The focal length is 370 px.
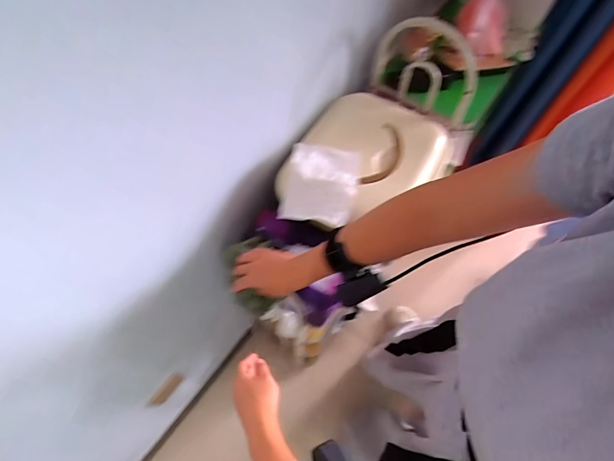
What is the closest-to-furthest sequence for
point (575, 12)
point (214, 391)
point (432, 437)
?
point (432, 437), point (575, 12), point (214, 391)

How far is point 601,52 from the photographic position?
89.0 cm

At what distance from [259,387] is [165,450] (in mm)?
1016

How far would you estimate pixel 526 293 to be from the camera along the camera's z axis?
248 millimetres

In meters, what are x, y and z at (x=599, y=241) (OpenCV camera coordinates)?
(0.159, 0.006, 0.202)

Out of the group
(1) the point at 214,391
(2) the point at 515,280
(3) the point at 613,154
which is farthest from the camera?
(1) the point at 214,391

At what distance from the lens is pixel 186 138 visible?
938 mm

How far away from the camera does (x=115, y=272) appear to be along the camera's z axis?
41.05 inches

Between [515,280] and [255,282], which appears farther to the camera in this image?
[255,282]

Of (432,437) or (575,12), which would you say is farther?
(575,12)

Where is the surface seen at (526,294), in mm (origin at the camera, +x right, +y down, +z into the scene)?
(146, 43, 248)

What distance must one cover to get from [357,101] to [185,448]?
3.967 ft

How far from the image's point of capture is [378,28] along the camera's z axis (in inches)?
28.10

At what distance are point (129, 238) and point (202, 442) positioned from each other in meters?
0.75

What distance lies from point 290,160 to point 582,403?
55.9 centimetres

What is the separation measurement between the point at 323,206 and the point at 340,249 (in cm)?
19.1

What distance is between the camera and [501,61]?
801mm

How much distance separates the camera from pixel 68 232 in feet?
3.17

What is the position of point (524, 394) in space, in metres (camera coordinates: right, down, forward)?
(0.134, 0.101, 0.229)

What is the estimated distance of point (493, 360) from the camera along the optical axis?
277 millimetres

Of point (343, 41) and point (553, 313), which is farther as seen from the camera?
point (343, 41)

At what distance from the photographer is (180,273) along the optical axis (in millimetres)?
1133

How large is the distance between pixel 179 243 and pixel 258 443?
0.78 m
